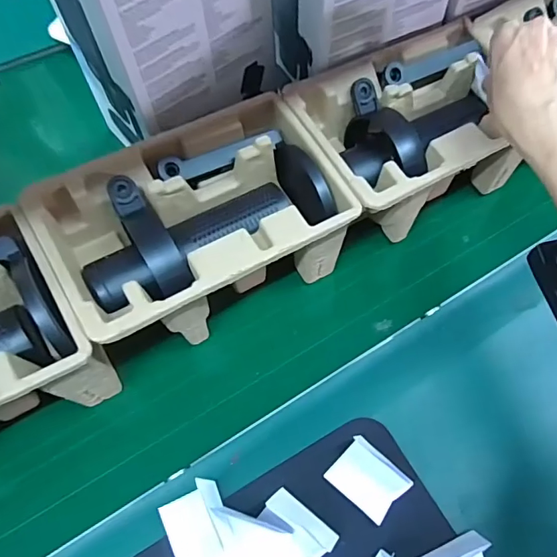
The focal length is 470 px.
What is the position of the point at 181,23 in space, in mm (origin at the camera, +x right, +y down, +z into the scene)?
(-70, -192, 403)

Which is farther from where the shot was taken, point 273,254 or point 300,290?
point 300,290

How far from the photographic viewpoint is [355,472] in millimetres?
364

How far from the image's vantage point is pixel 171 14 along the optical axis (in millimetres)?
393

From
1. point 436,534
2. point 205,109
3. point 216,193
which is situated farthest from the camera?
point 205,109

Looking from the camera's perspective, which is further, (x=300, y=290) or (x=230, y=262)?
(x=300, y=290)

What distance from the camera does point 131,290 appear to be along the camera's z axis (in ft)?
1.144

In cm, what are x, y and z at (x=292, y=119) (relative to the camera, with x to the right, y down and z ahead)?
(1.6, -13.3, 42.3)

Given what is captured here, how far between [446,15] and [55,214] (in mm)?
410

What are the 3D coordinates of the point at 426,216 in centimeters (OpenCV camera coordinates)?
(16.6, -6.7, 51.0)

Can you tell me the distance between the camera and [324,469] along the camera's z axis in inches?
14.56

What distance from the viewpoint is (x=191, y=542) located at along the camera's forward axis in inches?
13.62

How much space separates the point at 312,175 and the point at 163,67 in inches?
5.71

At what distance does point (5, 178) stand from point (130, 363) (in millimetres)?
678

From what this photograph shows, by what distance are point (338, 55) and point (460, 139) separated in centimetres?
13.8

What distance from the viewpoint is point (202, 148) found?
427mm

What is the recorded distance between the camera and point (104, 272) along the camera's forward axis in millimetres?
390

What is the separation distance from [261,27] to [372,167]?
0.159 metres

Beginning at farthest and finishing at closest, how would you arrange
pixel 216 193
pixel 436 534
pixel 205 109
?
1. pixel 205 109
2. pixel 216 193
3. pixel 436 534

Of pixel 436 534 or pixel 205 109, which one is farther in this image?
pixel 205 109

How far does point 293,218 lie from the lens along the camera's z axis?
14.74 inches

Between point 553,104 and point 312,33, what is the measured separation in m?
0.213

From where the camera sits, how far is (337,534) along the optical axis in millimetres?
343
